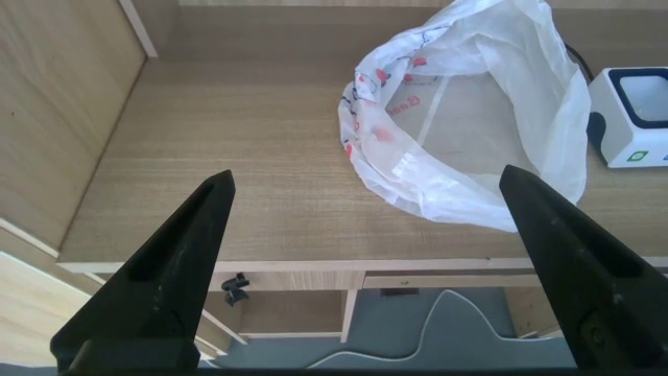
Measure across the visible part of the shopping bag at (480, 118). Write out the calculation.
Physical size: about 25.5 cm
Edges: (360, 178), (581, 70)
Size in pixels = sqrt((581 - 360)^2 + (178 - 70)^2) = 246 px
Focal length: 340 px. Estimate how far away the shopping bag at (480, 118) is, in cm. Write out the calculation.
Distance = focal length * physical size / size in pixels = 340 * 25.5 / 246 = 35.2 cm
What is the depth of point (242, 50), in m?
0.503
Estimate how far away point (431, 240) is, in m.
0.356
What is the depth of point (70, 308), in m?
0.439
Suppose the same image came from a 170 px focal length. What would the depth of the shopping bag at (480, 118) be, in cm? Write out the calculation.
Distance = focal length * physical size / size in pixels = 170 * 25.5 / 246 = 17.6 cm
